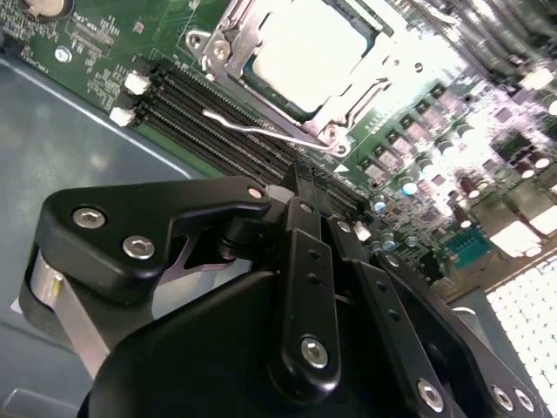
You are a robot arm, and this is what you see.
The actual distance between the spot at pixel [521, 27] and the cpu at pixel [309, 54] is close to 9.4 cm.
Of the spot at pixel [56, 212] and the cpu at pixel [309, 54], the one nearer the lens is the spot at pixel [56, 212].
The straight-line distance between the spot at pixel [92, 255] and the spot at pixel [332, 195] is 16.1 cm.
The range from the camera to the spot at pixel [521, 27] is 15.2 cm.
